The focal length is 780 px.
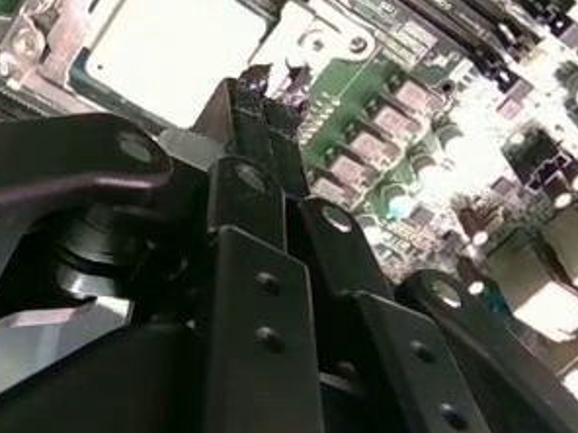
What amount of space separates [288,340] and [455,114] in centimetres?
17.6

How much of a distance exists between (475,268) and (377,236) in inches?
1.48

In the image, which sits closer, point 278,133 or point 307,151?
point 278,133

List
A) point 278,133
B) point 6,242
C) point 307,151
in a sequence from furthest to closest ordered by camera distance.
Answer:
1. point 307,151
2. point 278,133
3. point 6,242

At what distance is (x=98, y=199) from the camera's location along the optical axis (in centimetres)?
10.3

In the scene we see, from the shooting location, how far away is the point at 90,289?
0.110 m

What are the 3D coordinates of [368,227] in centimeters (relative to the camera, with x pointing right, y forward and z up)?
(2.6, 26.8, -0.3)

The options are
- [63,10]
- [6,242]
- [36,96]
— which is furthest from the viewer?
[36,96]

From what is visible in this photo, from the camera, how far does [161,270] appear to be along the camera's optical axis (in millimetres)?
114

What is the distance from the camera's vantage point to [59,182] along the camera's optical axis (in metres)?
0.096

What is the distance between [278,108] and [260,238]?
0.187ft

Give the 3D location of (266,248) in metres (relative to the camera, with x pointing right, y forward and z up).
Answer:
(-0.003, 0.103, -0.004)

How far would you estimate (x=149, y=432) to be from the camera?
3.01 inches

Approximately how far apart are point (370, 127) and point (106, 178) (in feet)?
0.499

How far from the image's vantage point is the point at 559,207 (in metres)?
0.275

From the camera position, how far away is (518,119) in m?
0.253

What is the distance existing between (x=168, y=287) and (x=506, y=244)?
0.633 feet

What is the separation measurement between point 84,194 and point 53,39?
126mm

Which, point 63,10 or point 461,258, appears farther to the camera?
point 461,258

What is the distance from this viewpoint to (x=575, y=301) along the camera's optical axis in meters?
0.261

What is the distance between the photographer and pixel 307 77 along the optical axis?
0.230 m

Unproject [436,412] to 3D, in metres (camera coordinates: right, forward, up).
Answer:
(0.016, 0.088, -0.021)
